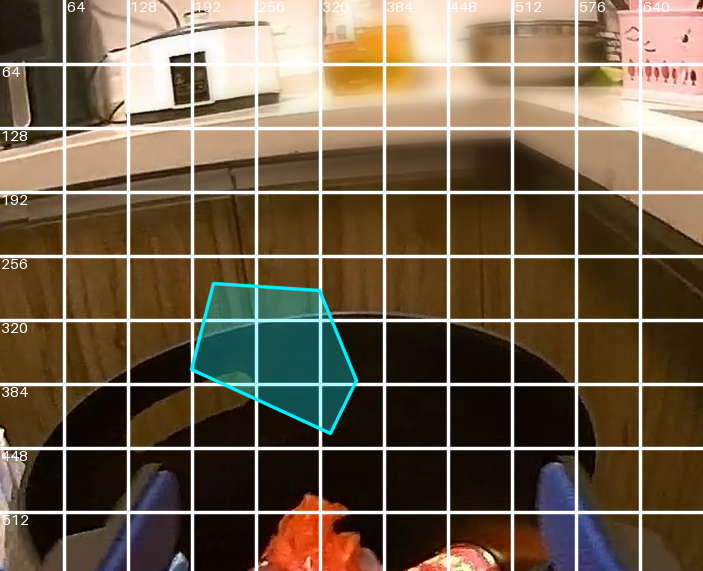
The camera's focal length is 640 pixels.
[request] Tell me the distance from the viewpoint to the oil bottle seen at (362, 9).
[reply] 97.6 centimetres
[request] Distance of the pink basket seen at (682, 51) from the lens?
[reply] 58.0 centimetres
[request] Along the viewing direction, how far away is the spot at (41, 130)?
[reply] 98.0 centimetres
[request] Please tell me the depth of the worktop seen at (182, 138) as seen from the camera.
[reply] 70.6 centimetres
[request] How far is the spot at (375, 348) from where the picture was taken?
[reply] 33.1 centimetres
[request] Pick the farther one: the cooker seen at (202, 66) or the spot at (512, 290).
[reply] the cooker seen at (202, 66)
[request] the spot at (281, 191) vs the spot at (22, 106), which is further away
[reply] the spot at (22, 106)
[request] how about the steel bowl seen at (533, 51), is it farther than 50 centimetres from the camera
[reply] yes
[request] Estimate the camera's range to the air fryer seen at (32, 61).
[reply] 96.7 centimetres
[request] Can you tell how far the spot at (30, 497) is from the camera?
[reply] 20.3 centimetres
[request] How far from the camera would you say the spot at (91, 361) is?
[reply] 82.2 centimetres
